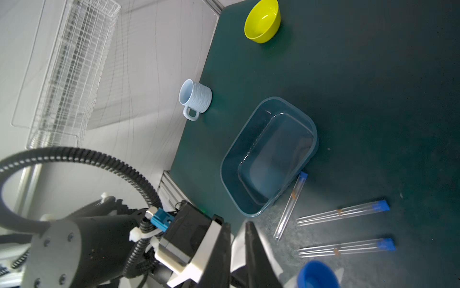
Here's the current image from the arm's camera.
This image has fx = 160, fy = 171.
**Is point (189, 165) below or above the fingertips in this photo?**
above

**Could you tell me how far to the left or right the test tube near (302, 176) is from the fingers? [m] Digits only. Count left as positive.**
-0.143

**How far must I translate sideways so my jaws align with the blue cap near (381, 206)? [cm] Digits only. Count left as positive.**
-23.8

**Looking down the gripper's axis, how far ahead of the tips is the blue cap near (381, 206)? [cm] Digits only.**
13.5

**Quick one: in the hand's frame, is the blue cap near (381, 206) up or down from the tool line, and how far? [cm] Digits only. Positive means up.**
-12.3

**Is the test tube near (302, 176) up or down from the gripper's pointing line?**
down

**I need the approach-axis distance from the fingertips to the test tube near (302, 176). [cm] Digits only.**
22.3

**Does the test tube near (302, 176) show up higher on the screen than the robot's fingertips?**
yes

